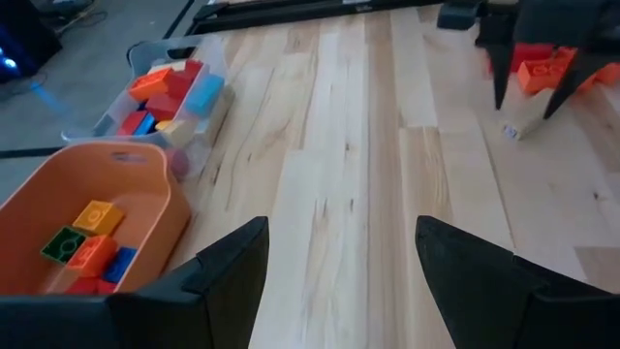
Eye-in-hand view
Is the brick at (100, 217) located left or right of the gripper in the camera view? left
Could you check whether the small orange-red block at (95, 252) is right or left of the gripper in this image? left
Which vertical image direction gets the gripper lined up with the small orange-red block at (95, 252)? down
